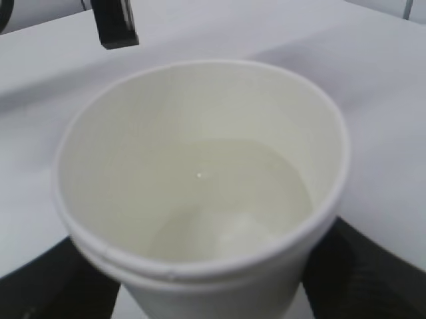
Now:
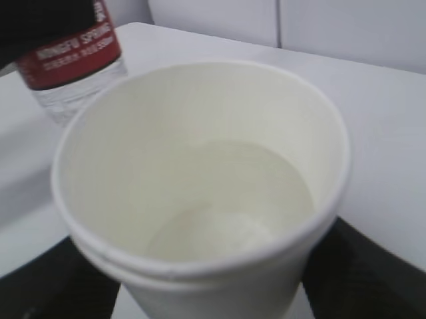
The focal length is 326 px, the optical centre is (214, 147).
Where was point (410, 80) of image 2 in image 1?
out of view
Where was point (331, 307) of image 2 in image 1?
on the gripper
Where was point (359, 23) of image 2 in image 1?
out of view
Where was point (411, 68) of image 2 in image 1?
out of view
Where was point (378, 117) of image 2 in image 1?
out of view
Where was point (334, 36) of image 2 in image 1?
out of view
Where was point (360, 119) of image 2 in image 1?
out of view
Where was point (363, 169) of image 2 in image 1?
out of view
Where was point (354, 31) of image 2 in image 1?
out of view
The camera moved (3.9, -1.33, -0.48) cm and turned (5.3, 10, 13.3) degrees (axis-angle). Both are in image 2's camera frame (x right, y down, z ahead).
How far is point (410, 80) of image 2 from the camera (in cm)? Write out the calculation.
Same point in image 1: out of view, so can't triangulate
Estimated depth ≈ 31.4 cm
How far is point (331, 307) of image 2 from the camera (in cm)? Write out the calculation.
Same point in image 1: it moves with the camera, so can't triangulate
Estimated depth ≈ 9.1 cm
